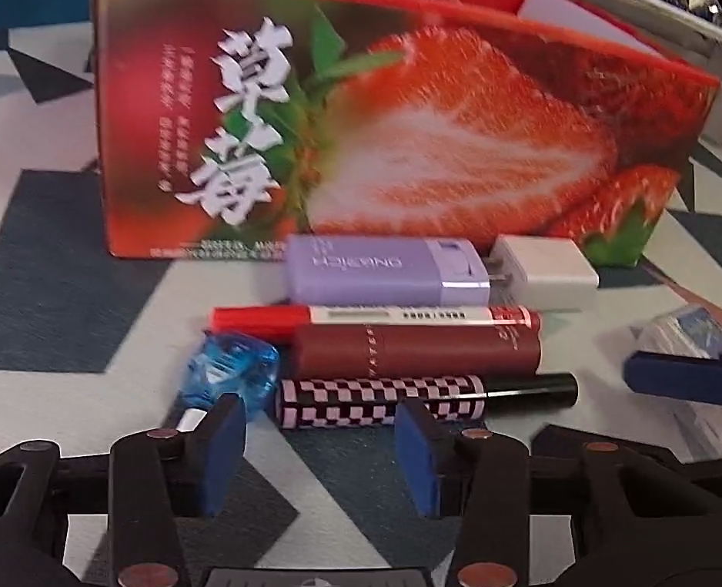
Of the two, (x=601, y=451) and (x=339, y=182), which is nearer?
(x=601, y=451)

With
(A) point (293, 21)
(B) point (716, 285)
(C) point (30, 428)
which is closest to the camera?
(C) point (30, 428)

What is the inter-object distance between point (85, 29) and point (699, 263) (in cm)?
55.2

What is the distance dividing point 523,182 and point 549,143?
0.074 ft

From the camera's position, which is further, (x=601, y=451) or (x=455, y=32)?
(x=455, y=32)

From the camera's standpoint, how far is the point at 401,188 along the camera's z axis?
250 millimetres

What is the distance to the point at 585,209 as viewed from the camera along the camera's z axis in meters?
0.285

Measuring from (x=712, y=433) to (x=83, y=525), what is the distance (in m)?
0.244

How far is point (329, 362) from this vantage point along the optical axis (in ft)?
0.662

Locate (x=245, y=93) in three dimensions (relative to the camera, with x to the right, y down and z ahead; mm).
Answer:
(-43, -75, 205)

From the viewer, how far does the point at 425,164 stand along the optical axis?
0.245 metres

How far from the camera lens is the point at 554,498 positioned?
3.74 inches

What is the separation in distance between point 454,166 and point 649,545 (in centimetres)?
20.5

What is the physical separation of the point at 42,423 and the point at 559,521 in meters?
0.184

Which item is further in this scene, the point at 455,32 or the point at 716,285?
the point at 716,285

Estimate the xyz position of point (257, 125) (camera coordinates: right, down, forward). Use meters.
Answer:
(-0.040, -0.065, 0.215)

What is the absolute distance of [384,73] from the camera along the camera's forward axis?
0.212m

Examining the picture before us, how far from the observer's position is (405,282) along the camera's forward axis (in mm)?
240

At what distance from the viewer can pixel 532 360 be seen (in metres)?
0.225

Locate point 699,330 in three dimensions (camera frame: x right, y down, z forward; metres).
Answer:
(0.168, 0.020, 0.249)

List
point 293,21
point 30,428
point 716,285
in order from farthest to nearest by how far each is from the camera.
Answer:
point 716,285 → point 293,21 → point 30,428

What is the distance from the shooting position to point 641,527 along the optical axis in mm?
69

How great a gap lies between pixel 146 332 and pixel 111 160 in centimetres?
7.0
